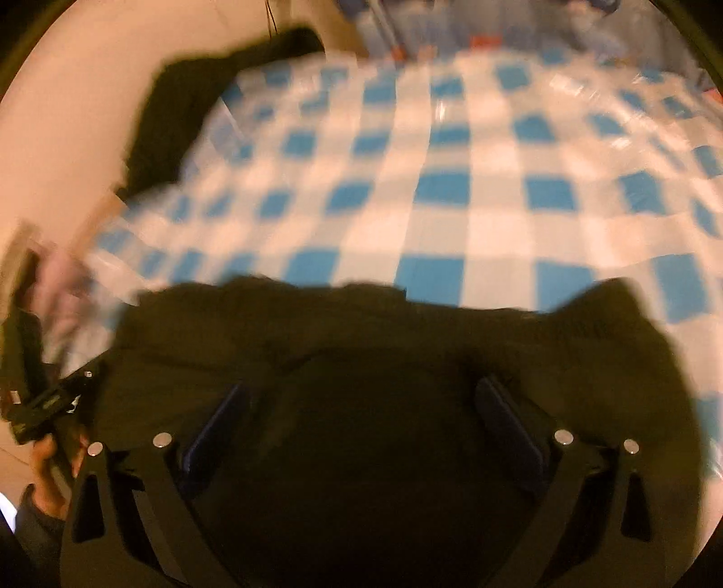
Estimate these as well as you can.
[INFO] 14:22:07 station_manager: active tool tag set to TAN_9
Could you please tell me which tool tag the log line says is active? The active tool tag is TAN_9.
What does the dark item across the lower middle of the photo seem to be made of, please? Soft, dark fabric
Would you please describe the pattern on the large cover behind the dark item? It has a blue and white checkered pattern.
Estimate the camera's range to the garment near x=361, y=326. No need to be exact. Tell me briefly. It's about 17 centimeters away.
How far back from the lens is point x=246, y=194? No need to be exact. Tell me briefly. That's 34 centimeters.
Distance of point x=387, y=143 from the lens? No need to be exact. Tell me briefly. 30 centimeters, roughly.
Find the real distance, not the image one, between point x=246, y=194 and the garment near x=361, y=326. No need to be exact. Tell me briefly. ~29 centimeters
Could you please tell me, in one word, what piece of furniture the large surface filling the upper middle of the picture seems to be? Bed
